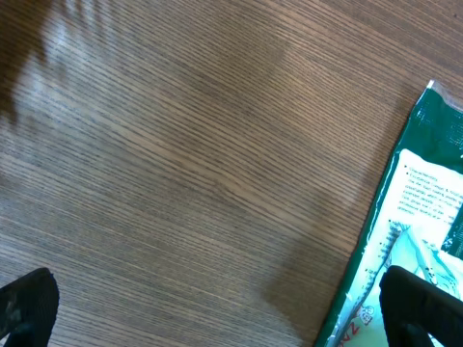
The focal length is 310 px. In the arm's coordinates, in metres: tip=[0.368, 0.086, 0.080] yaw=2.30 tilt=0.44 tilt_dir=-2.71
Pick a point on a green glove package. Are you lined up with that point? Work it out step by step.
Green glove package: at (446, 229)
Going straight down, the gripper lands at: (197, 224)
Error right in the image ≈ 0.162 m
Error up in the image ≈ -0.005 m
Image right, in the arm's axes = (cos(yaw), sin(yaw)) = (cos(2.30), sin(2.30)) = (-0.666, 0.746)
Image up, in the arm's axes = (-sin(yaw), cos(yaw)) = (-0.746, -0.666)
Move = error right * image right + error up * image up = 0.162 * (-0.666, 0.746) + (-0.005) * (-0.746, -0.666) = (-0.104, 0.124) m
New position = tip + move = (0.368, 0.086) + (-0.104, 0.124) = (0.264, 0.210) m
Distance to move = sqrt((-0.104)^2 + 0.124^2) = 0.162 m
Lined up (within 0.02 m)? 0.162 >= 0.02, so no
